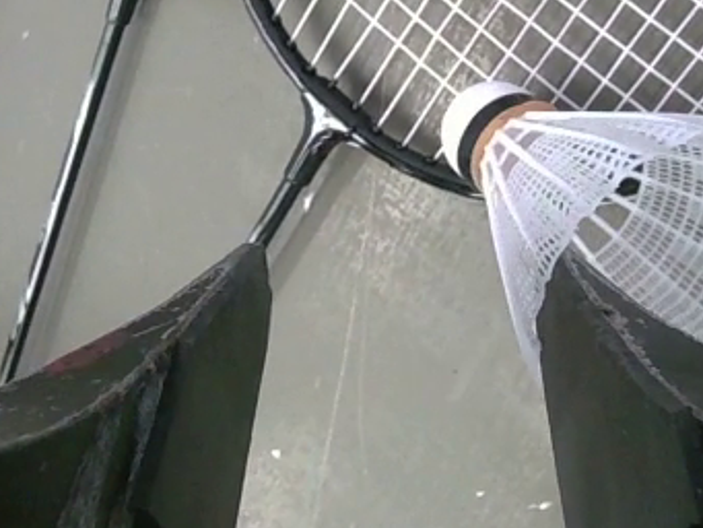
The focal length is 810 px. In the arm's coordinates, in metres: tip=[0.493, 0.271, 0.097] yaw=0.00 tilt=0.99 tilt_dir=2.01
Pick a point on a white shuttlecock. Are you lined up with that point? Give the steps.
White shuttlecock: at (677, 205)
Spot straight below the gripper: (554, 227)
Error right in the image ~ 0.041 m
Error up in the image ~ 0.010 m
Image right, in the arm's axes = (cos(yaw), sin(yaw)) = (cos(0.00), sin(0.00)) = (1.000, 0.000)
Image up, in the arm's axes = (-sin(yaw), cos(yaw)) = (0.000, 1.000)
Move = error right * image right + error up * image up = 0.041 * (1.000, 0.000) + 0.010 * (0.000, 1.000) = (0.041, 0.010) m
Target = tip + move = (0.493, 0.271) + (0.041, 0.010) = (0.534, 0.281) m
Length of the move = sqrt(0.041**2 + 0.010**2) = 0.042 m
Lined up (within 0.02 m)? 0.042 >= 0.02, so no
